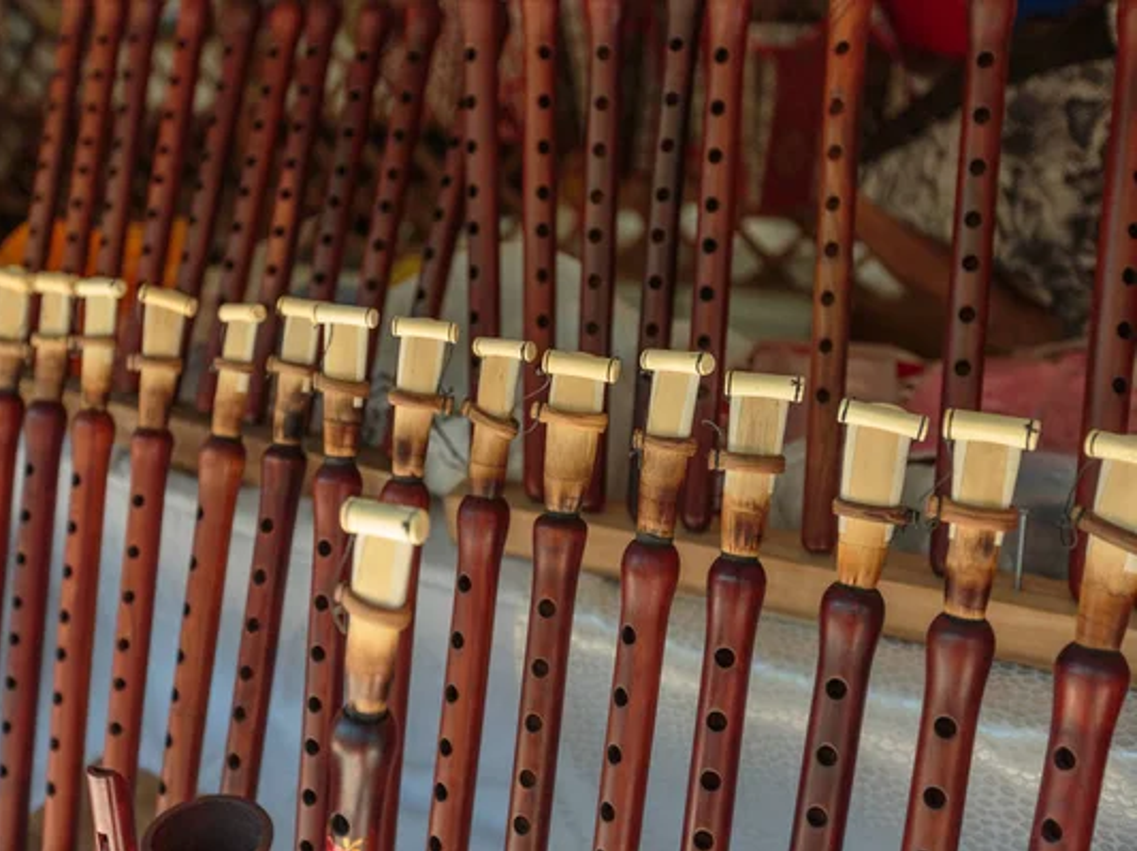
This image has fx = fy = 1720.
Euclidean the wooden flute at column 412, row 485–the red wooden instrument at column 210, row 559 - 7.9 inches.
